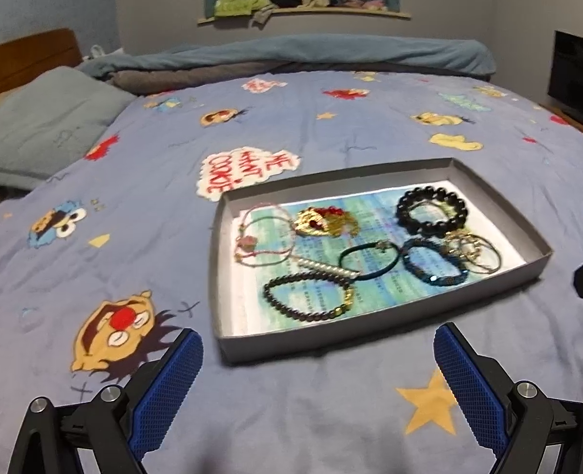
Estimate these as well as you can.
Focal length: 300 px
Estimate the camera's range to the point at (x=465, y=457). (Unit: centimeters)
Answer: Somewhere near 12.6 cm.
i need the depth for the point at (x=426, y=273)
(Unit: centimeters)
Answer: I'd say 23.7 cm.
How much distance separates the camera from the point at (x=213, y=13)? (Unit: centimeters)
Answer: Close to 167.3 cm.
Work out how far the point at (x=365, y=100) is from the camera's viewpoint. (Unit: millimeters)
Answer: It's roughly 682 mm from the lens.
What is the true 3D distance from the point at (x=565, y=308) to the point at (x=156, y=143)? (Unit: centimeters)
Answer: Best guess: 69.7 cm.
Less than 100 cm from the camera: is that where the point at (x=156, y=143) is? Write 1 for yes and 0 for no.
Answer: 1
